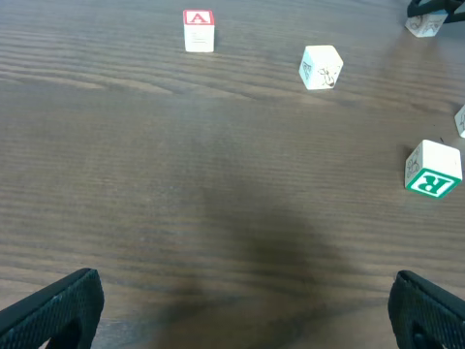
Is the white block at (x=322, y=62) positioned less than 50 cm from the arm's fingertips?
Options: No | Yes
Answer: Yes
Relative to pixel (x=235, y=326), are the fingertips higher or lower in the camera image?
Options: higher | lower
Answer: higher
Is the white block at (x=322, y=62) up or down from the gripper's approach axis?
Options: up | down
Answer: up
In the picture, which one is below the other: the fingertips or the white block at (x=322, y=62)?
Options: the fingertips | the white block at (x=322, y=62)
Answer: the fingertips
